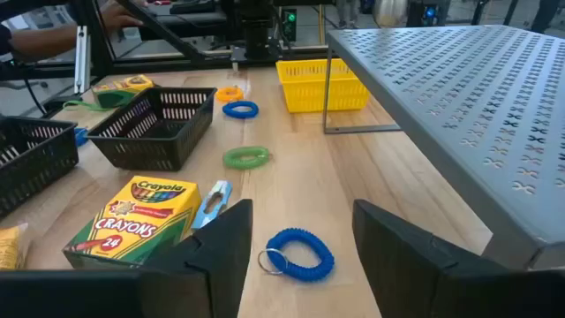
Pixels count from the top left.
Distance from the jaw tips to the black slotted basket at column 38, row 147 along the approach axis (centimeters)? 19.2 centimeters
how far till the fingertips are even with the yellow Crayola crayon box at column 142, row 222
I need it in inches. 4.4 inches
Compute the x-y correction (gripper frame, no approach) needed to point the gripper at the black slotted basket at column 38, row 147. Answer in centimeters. left: 26.9 centimeters / down: 3.7 centimeters
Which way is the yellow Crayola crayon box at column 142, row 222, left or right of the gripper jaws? left
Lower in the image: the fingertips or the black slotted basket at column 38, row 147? the fingertips
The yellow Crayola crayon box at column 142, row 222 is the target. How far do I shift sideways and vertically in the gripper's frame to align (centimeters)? left: 12.7 centimeters / down: 7.8 centimeters
